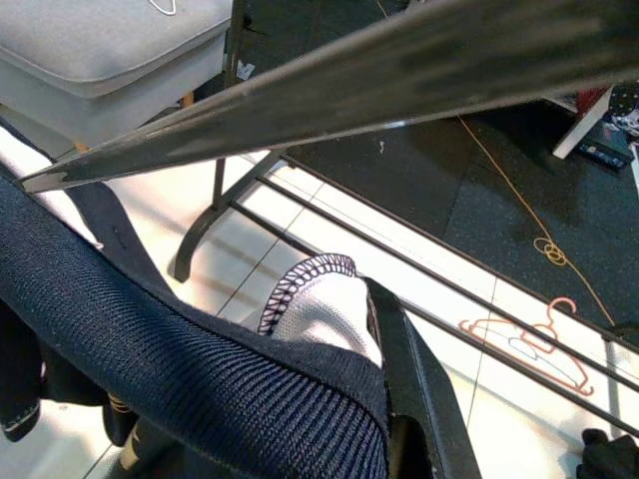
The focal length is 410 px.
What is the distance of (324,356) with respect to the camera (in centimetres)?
6.8

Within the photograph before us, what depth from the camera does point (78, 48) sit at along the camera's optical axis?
2.052 ft

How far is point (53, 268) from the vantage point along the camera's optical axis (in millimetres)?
83

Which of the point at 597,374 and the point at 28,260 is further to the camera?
the point at 597,374

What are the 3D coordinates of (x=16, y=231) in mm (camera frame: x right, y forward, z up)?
(-70, 90, 1)

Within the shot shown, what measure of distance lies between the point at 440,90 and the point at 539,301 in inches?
43.64

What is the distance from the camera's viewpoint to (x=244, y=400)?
0.205 feet

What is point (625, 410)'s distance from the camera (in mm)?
898

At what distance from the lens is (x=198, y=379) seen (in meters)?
0.07

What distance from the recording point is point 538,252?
44.39 inches

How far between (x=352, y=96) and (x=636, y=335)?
1.17 metres

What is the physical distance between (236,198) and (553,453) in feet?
2.73

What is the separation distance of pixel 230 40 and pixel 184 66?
34.9 cm

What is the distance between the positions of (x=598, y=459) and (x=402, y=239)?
588mm

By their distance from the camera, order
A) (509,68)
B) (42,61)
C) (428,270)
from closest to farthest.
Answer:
1. (509,68)
2. (42,61)
3. (428,270)

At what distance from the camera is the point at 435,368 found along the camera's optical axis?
0.08 metres

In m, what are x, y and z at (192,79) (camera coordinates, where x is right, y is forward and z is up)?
(-0.293, 0.896, 0.352)

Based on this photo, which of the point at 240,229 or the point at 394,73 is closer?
the point at 394,73

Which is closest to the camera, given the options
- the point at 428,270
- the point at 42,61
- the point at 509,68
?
the point at 509,68

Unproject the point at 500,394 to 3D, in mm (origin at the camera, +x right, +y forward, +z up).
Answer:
(385, 856, -344)

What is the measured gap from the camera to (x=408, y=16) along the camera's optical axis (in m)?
0.07

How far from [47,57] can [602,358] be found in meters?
1.29

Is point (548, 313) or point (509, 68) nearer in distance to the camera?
point (509, 68)
